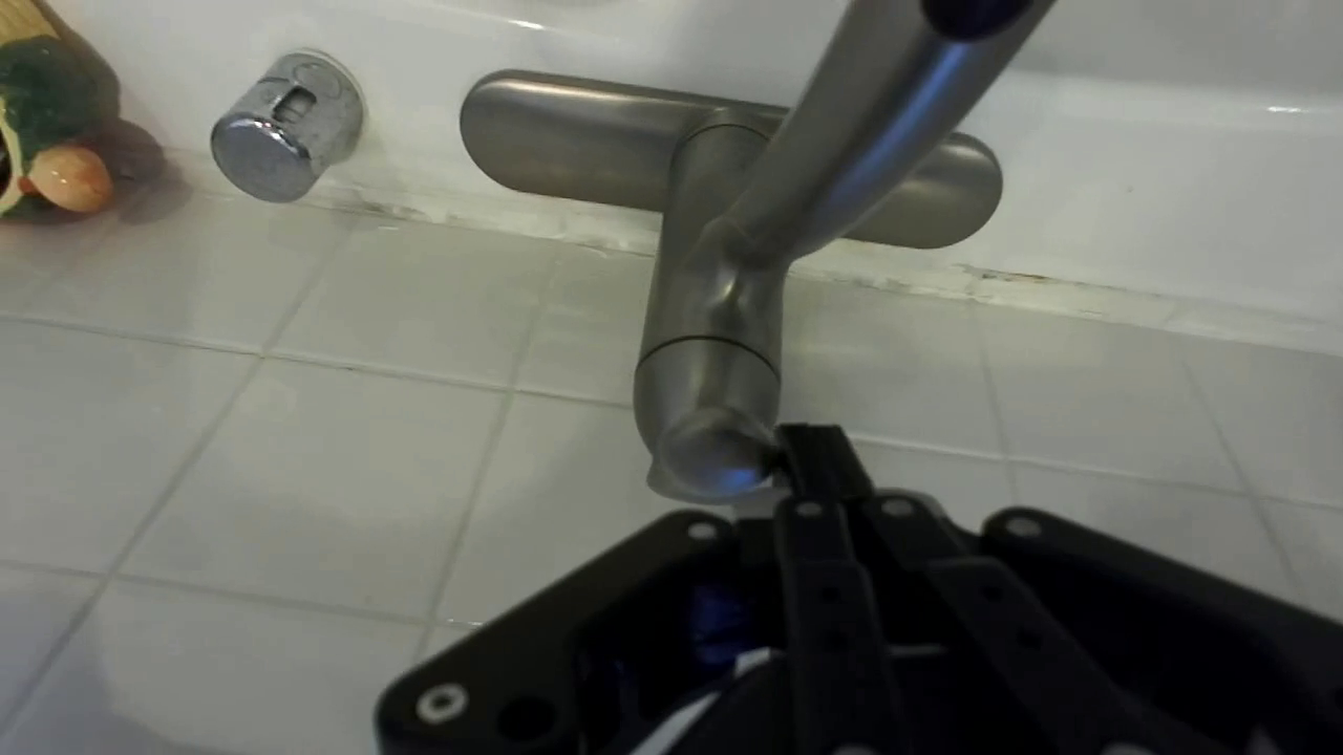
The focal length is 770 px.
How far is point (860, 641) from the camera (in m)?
0.089
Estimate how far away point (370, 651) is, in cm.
26.0
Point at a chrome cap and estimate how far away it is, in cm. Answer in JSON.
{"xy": [289, 126], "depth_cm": 32.8}
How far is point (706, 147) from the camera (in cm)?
33.6
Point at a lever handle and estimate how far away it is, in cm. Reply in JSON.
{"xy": [718, 457], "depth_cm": 23.7}
